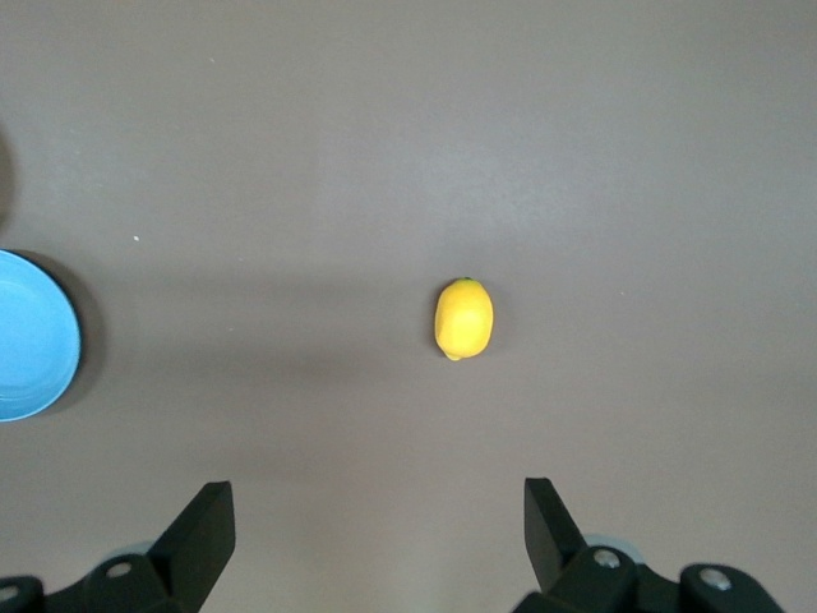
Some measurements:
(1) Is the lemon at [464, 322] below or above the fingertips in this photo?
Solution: Above
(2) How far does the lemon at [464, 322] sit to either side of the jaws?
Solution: Right: 6.9 cm
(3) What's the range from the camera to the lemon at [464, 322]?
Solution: Approximately 52.2 cm
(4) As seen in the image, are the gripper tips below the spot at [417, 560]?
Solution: No
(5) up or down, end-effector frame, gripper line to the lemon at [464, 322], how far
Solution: Up: 0.3 cm
